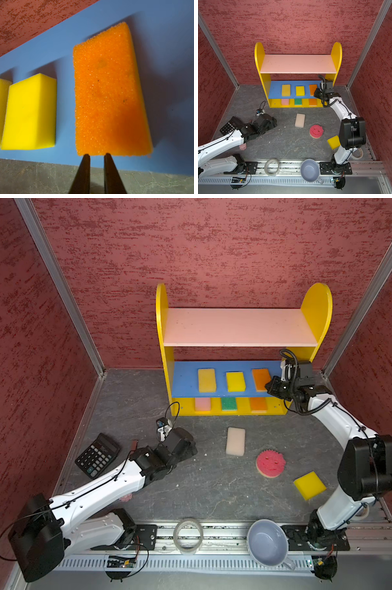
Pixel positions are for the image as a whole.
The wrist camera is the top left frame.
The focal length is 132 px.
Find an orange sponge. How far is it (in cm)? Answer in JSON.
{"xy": [108, 94], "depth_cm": 12.5}
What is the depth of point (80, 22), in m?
0.198
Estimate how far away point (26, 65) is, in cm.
24.5
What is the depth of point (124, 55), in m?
0.125
